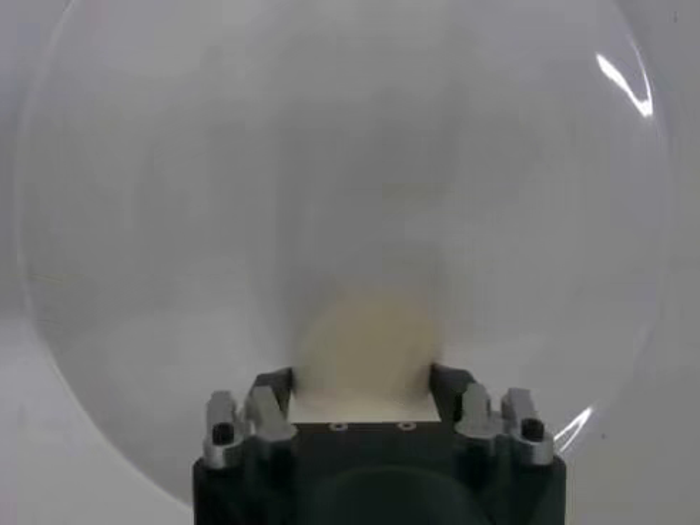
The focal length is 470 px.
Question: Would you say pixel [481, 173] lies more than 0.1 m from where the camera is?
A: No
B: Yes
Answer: B: Yes

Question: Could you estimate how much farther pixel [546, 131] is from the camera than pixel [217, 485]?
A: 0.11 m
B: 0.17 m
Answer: A: 0.11 m

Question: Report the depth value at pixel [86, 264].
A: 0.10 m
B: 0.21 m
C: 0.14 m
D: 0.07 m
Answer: B: 0.21 m

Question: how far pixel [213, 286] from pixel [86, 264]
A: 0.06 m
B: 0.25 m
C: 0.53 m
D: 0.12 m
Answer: A: 0.06 m

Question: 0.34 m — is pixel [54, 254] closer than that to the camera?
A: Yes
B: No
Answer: A: Yes

